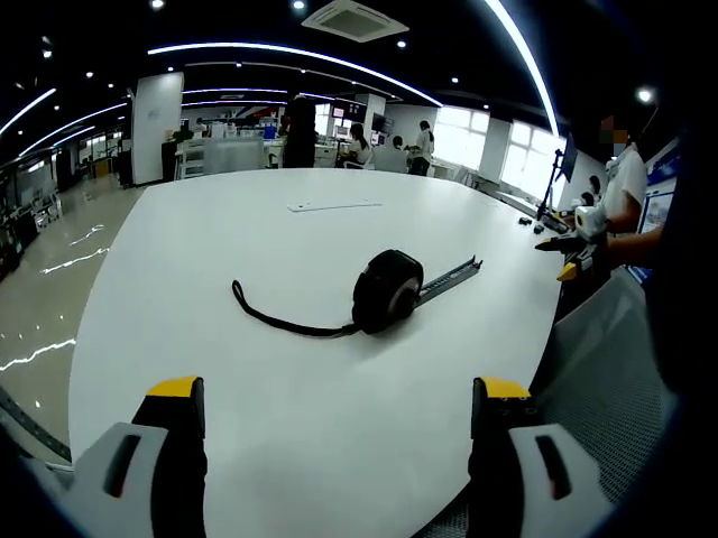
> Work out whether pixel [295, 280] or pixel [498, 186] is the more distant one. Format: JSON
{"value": "pixel [498, 186]"}
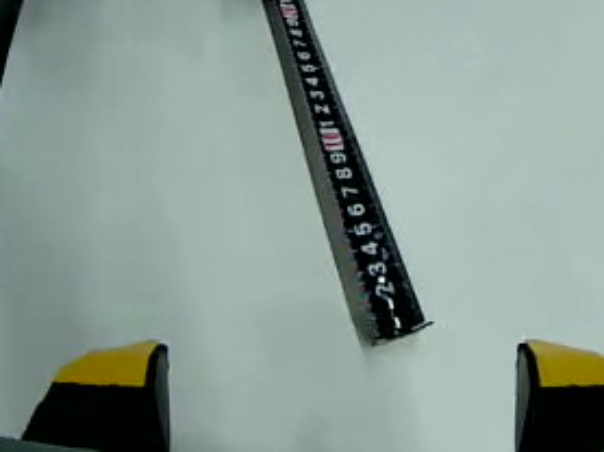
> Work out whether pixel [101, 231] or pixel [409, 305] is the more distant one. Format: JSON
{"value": "pixel [101, 231]"}
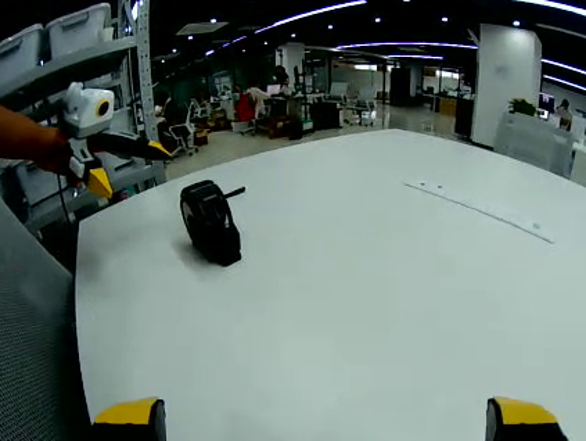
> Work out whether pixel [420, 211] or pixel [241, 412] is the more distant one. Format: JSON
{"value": "pixel [420, 211]"}
